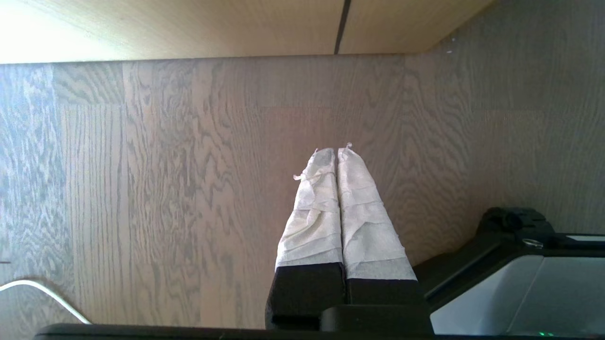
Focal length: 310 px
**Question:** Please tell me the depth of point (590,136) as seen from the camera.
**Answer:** About 54.3 cm

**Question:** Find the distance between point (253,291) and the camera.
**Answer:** About 59.9 cm

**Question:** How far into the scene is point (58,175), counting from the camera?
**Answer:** About 58.3 cm

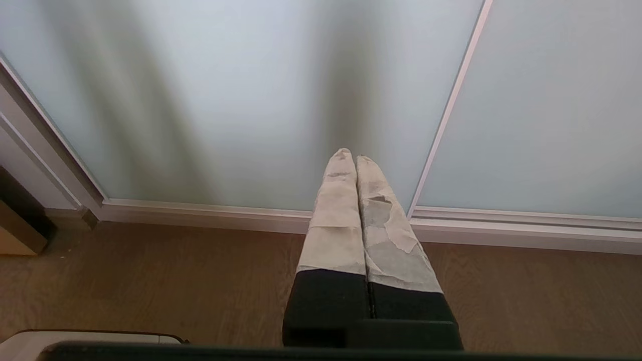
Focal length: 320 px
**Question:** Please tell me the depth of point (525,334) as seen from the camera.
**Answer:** About 72.5 cm

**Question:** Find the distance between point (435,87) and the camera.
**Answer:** About 53.4 cm

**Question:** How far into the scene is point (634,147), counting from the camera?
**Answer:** About 60.9 cm

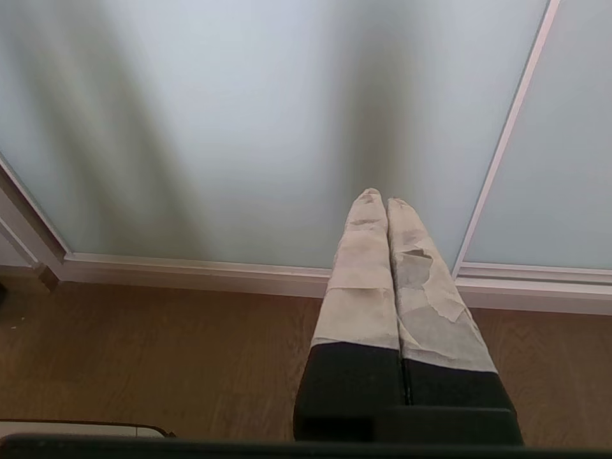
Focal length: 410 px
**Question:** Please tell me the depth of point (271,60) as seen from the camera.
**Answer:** About 50.9 cm

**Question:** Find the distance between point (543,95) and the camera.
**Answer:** About 48.9 cm

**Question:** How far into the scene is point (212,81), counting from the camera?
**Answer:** About 54.2 cm

